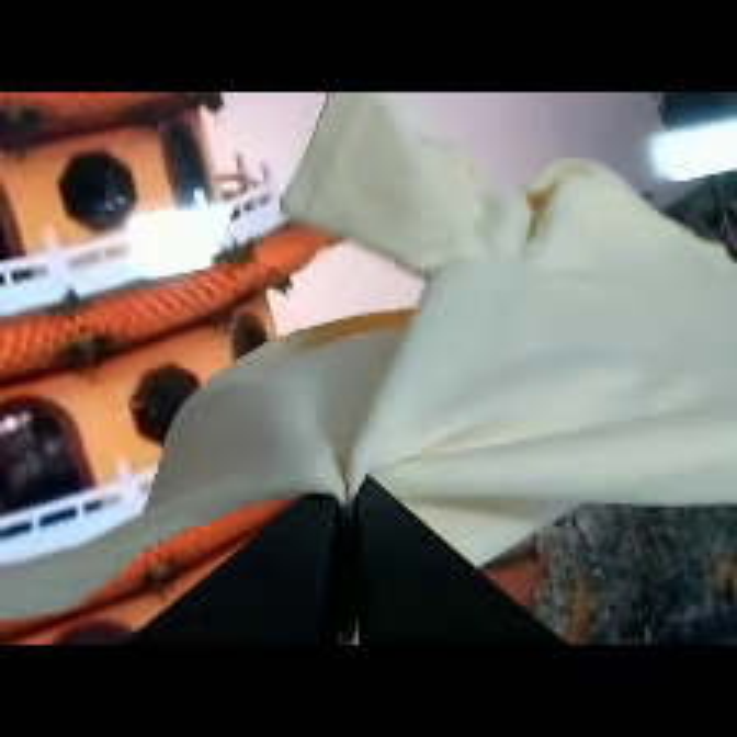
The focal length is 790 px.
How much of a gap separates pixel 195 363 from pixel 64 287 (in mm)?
82

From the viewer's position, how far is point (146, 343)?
0.444 meters

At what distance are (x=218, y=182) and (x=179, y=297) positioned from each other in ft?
0.236

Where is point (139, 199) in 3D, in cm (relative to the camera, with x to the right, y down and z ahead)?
(-11.4, -10.2, 44.3)

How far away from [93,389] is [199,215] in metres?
0.116

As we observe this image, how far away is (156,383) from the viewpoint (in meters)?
0.445

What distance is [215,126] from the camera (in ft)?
1.510

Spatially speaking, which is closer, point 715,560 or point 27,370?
point 27,370

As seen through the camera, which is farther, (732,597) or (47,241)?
(732,597)

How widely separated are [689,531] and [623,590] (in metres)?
0.071

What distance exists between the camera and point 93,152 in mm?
434

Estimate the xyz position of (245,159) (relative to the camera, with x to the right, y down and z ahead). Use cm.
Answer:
(-5.8, -13.1, 46.7)

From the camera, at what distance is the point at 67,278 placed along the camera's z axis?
429 millimetres

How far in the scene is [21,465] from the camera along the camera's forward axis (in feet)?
1.381

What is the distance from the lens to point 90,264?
433 mm

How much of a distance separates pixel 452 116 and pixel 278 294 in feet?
0.533

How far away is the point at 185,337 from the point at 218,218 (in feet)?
0.236

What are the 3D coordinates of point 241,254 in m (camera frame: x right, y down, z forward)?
(-0.060, -0.074, 0.465)

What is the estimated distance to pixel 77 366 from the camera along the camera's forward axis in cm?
43.0

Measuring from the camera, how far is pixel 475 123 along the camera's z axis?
1.689ft
